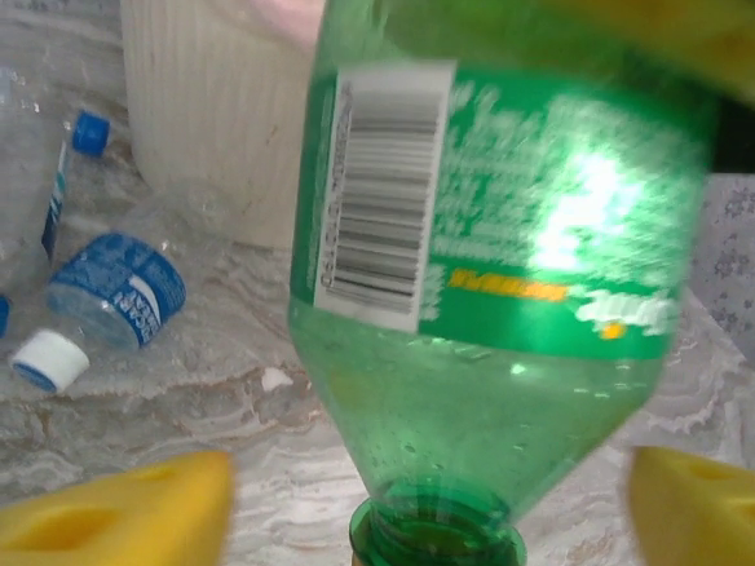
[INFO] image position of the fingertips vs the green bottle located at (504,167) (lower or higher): lower
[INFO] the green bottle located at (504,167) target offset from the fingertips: 9 mm to the right; 59 mm up; 10 mm back
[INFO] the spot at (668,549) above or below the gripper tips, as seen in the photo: below
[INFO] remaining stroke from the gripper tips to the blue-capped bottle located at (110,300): 178 mm
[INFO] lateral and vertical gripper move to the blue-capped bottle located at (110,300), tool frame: 175 mm to the left; 55 mm down
